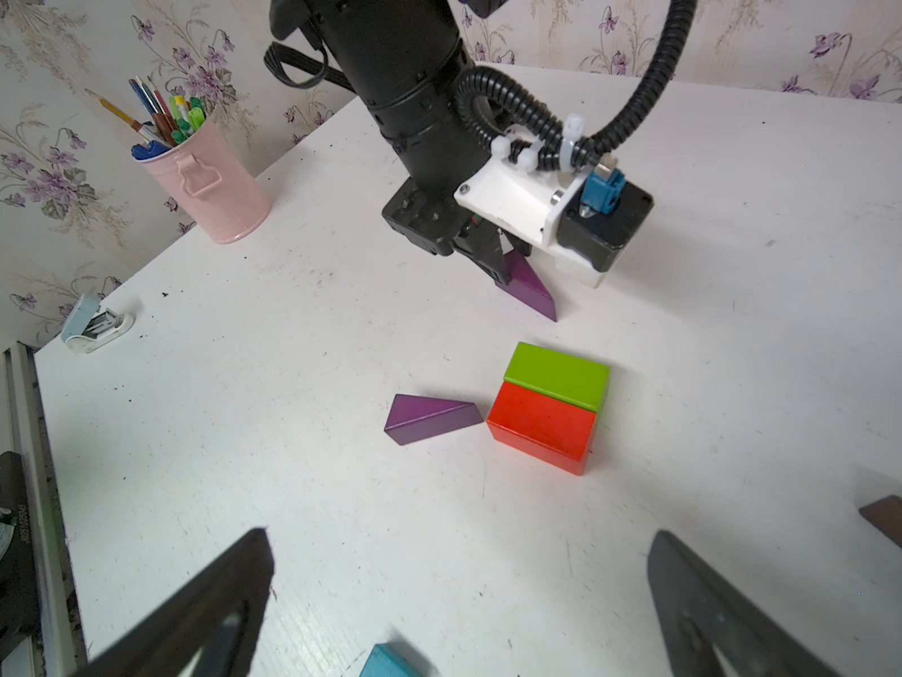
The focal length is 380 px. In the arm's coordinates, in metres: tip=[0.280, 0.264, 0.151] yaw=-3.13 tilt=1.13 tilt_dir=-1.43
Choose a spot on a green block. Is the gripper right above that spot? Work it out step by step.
Green block: at (572, 379)
Going straight down, the gripper lands at: (521, 603)
Gap right in the image ≈ 0.046 m
Gap up in the image ≈ 0.106 m
Image right, in the arm's axes = (cos(yaw), sin(yaw)) = (cos(-3.13), sin(-3.13)) = (-1.000, -0.012)
Image up, in the arm's axes = (-sin(yaw), cos(yaw)) = (0.012, -1.000)
Move = gap right × image right + gap up × image up = 0.046 × (-1.000, -0.012) + 0.106 × (0.012, -1.000) = (-0.045, -0.107) m
Goal = tip + move = (0.280, 0.264) + (-0.045, -0.107) = (0.235, 0.157) m
Distance to move = √((-0.045)² + (-0.107)²) = 0.116 m
Lined up (within 0.02 m)? 0.116 ≥ 0.02, so no
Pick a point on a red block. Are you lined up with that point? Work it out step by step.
Red block: at (538, 424)
Going straight down, the gripper lands at: (521, 603)
Gap right in the image ≈ 0.022 m
Gap up in the image ≈ 0.081 m
Image right, in the arm's axes = (cos(yaw), sin(yaw)) = (cos(-3.13), sin(-3.13)) = (-1.000, -0.012)
Image up, in the arm's axes = (-sin(yaw), cos(yaw)) = (0.012, -1.000)
Move = gap right × image right + gap up × image up = 0.022 × (-1.000, -0.012) + 0.081 × (0.012, -1.000) = (-0.021, -0.081) m
Goal = tip + move = (0.280, 0.264) + (-0.021, -0.081) = (0.259, 0.183) m
Distance to move = √((-0.021)² + (-0.081)²) = 0.084 m
Lined up (within 0.02 m)? 0.084 ≥ 0.02, so no
